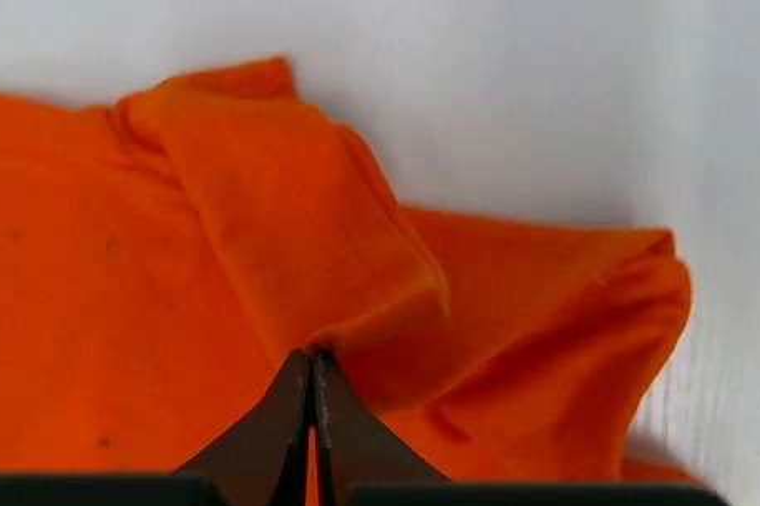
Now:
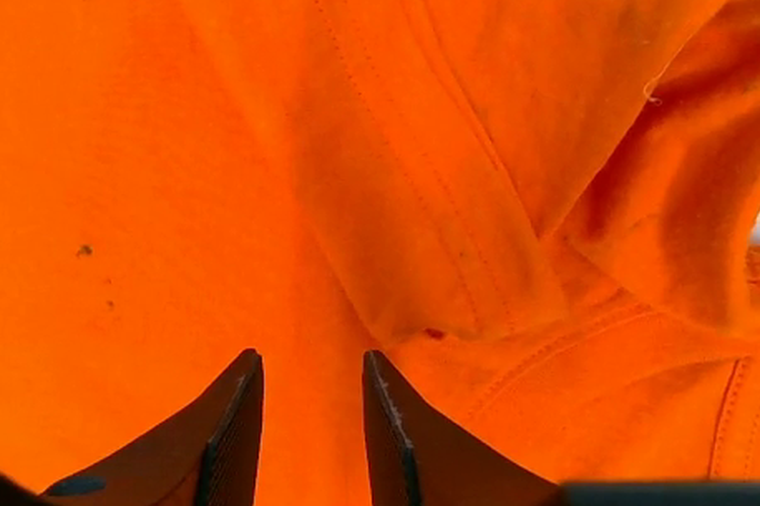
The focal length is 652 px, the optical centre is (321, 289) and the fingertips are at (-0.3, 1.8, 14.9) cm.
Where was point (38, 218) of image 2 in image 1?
[68, 415]
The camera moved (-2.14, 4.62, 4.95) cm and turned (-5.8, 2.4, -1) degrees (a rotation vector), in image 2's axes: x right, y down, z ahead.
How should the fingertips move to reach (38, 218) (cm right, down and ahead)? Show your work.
Match in image 1: (68, 415)
Lens distortion: small
Without the rotation = (68, 415) rotated by (5.8, -2.4, 1) degrees = (38, 345)
Disparity in y = 345 - 218 = 127 px
Pixels from centre = 345 - 289 = 56 px
Depth = (focal length · move down - pixels from centre · move ahead) / disparity = (652 · 4.62 - 56 · 4.95) / 127 = (3012.24 - 277.2) / 127 = 2735.04 / 127 = 21.5 cm
Right of the camera = (x - centre x) · depth / focal length = (38 - 321) · 21.5 / 652 = -9.3 cm
Down from the camera = (y - centre y) · depth / focal length = (218 - 289) · 21.5 / 652 = -2.3 cm
From the fingertips = (right, down, depth) - fingertips = (-9.3, -2.3, 21.5) - (-0.3, 1.8, 14.9) = (-9.0, -4.1, 6.6) cm
Between the fingers? no
